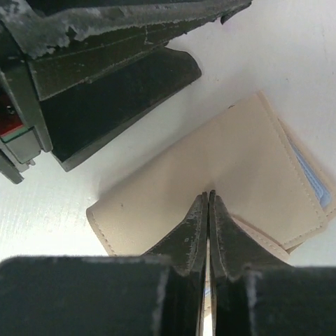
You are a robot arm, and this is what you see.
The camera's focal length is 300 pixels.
Is the tan card holder located at (241, 164) beyond where the jaws end up after a 2.9 cm advance along their pointing direction? Reply YES or NO. NO.
How far laterally do the gripper fingers have to travel to be aligned with the tan card holder located at (241, 164)? Reply in plain English. To line the gripper up with the tan card holder located at (241, 164), it needs to move 1.6 cm right.
